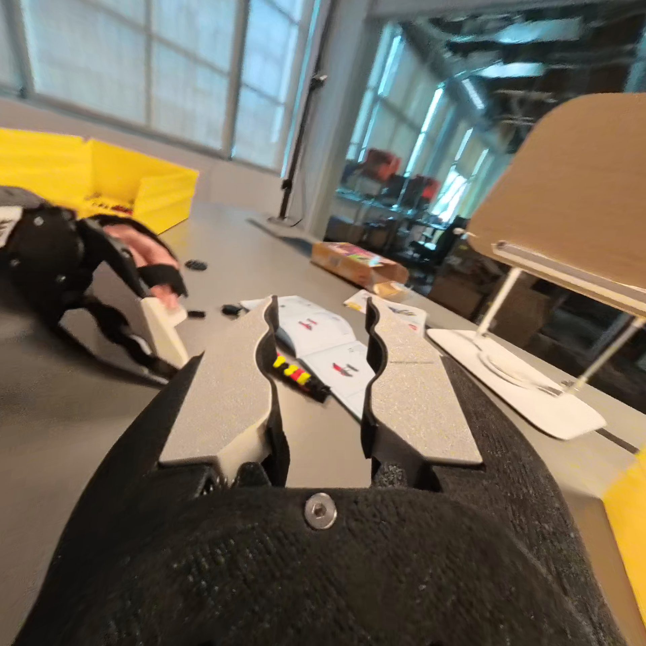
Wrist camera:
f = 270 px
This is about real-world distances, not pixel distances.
Point (620, 356) and point (377, 451) are 16.7 ft apart.
The distance separating point (277, 136) and point (3, 72) is roughly 7.2 ft.
Straight-line distance, point (478, 113) to point (84, 144): 21.4 ft.
The scene depth at point (620, 356) is 11.3 ft.
The picture puts point (2, 0) at a depth of 5.4 ft.
Out of point (277, 136) and point (3, 72), the one further from the camera is point (277, 136).
